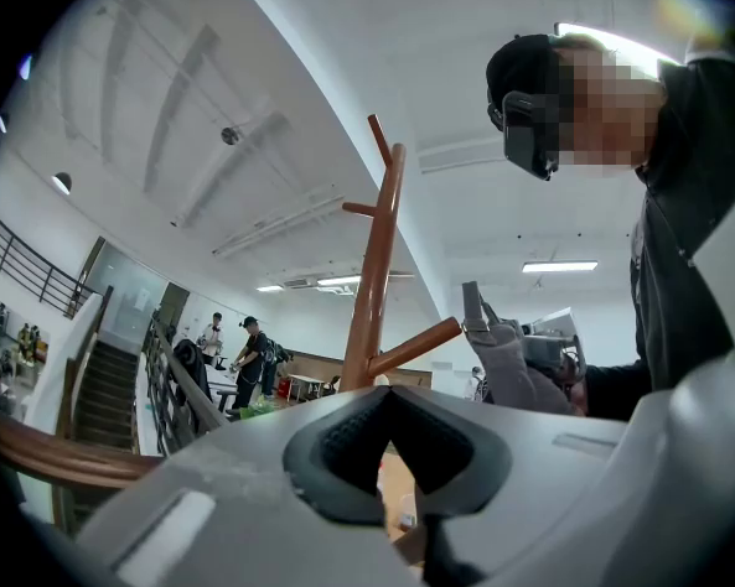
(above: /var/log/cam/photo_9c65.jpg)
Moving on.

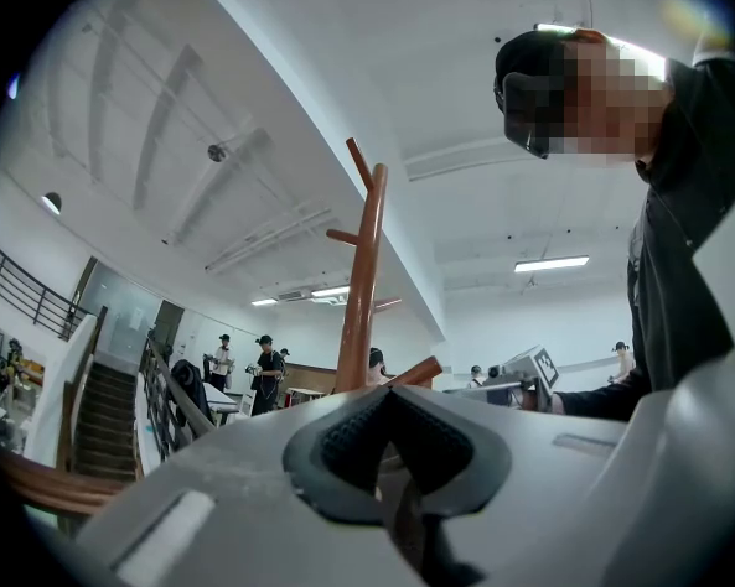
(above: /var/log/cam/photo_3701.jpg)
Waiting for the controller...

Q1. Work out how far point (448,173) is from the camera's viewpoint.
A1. 197 cm

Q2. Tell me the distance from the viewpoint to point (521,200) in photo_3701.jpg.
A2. 200 cm

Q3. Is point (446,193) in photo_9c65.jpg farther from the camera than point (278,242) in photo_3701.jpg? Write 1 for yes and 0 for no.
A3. 0

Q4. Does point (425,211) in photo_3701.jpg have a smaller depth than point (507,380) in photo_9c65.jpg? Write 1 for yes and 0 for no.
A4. 0

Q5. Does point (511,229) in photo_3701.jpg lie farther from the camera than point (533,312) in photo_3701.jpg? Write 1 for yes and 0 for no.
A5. 0

